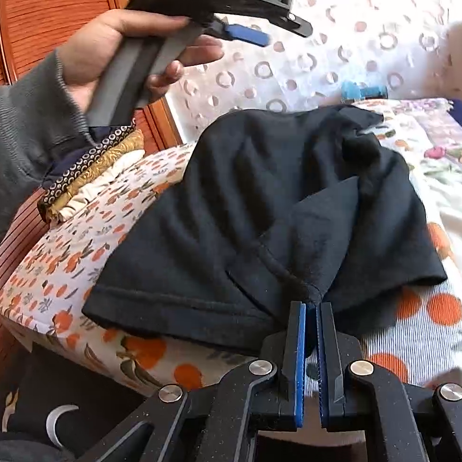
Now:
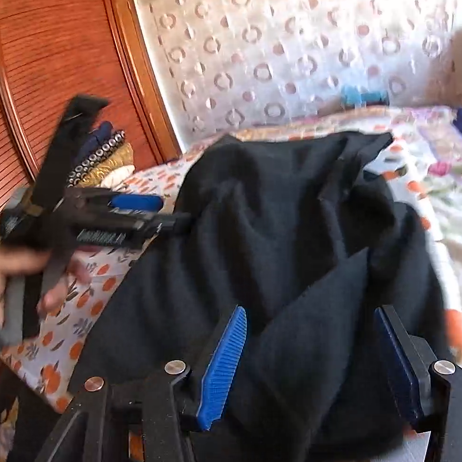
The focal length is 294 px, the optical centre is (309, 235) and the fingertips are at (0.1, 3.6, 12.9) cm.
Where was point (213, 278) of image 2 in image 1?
[227, 207]
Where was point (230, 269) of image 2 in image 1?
[243, 199]
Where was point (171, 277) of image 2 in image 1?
[192, 207]
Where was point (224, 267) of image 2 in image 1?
[238, 198]
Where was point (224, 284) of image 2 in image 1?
[237, 211]
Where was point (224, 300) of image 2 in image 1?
[237, 221]
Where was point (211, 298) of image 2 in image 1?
[225, 221]
